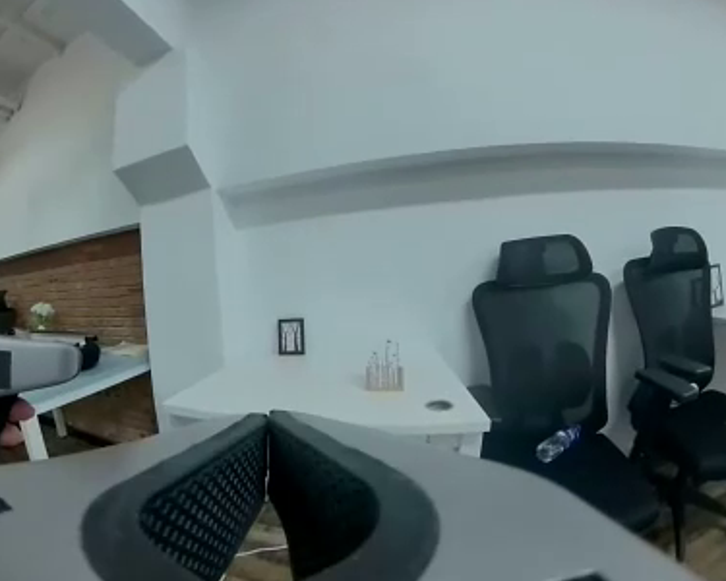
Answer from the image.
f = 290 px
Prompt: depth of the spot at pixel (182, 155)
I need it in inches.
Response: 35.0

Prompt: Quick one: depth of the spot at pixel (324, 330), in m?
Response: 1.215

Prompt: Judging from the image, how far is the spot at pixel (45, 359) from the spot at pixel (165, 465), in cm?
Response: 10.5

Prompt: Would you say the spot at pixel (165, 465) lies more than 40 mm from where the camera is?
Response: Yes.

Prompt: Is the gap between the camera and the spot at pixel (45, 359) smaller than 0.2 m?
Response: Yes.

